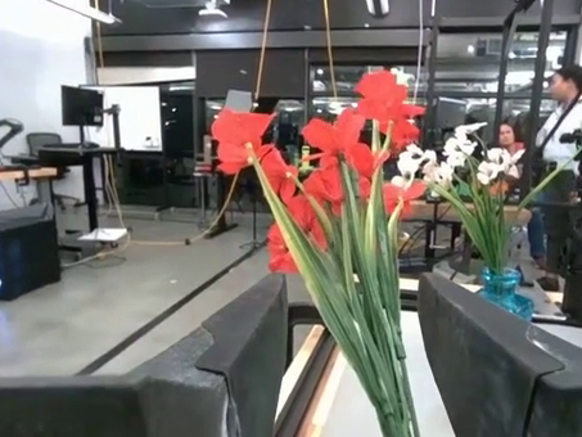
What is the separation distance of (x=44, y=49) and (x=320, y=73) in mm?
2904

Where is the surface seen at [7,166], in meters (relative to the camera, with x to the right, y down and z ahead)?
(-2.057, -0.378, 3.124)

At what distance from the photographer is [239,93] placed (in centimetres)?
487.6

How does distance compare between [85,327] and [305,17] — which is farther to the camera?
[305,17]

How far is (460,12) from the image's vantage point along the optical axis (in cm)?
436.1

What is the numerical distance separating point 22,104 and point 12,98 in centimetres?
11.9

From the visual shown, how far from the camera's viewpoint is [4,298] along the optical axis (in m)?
2.906

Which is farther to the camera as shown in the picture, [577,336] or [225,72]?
[225,72]

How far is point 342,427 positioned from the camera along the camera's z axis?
0.406 metres

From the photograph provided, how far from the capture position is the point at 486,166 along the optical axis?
1.475 feet

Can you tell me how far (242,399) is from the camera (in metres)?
0.065

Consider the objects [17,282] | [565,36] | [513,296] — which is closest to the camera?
[513,296]

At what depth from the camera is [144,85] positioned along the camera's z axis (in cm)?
514.5

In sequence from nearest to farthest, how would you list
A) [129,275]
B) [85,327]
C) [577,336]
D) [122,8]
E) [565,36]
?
[577,336]
[85,327]
[129,275]
[565,36]
[122,8]

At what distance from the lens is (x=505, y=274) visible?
48.0 cm

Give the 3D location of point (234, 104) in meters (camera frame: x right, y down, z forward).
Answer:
(-0.649, -1.320, 4.888)

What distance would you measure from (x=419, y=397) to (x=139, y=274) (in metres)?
3.321

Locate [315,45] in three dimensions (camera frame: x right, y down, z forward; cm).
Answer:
(28.0, -194.2, 467.2)

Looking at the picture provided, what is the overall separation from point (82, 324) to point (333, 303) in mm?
2844

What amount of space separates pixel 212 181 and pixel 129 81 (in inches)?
66.74

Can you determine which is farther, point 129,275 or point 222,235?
point 222,235

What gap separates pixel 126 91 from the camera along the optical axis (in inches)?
204.05

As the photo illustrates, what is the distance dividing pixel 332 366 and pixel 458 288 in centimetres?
45.9
